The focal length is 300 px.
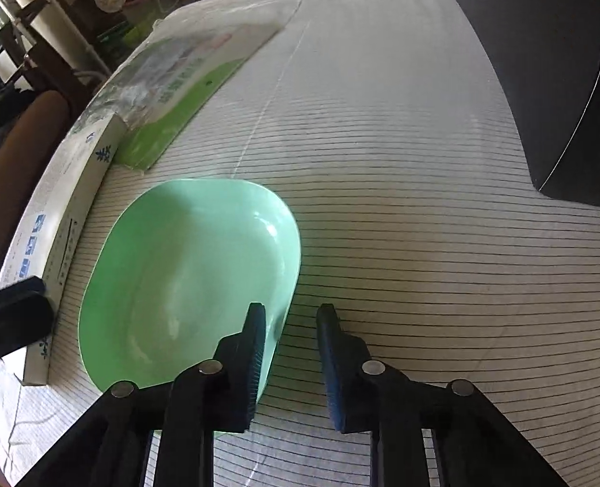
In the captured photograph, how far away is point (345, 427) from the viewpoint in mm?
66

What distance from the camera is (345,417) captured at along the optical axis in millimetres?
67

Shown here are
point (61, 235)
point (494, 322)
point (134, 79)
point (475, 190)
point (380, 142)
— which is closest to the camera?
point (494, 322)

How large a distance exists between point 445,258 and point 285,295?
3.00 inches

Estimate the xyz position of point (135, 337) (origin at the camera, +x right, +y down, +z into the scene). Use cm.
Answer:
(-9.6, 5.6, 14.8)

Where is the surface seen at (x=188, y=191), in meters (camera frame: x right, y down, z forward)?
(-0.063, -0.029, 0.156)

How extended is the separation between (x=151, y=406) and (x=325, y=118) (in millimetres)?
184

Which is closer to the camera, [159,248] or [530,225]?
[530,225]

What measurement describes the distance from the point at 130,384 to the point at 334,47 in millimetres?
277

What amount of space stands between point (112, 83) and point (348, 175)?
413 mm

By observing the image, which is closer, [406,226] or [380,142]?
[406,226]

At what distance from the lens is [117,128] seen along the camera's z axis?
0.236 m

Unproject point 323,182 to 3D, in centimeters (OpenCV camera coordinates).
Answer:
(1.3, -3.4, 16.1)

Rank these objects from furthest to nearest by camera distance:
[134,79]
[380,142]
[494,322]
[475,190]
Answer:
[134,79] > [380,142] > [475,190] > [494,322]

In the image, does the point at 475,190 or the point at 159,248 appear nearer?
the point at 475,190

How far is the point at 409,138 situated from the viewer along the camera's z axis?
0.159 meters

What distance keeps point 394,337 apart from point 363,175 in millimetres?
87

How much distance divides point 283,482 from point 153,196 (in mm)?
168

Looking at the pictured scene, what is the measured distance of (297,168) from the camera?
17.0 cm

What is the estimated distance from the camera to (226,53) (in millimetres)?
254

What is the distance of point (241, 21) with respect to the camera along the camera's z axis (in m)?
0.309

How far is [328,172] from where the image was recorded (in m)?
0.163

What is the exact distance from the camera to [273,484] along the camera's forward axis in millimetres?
100
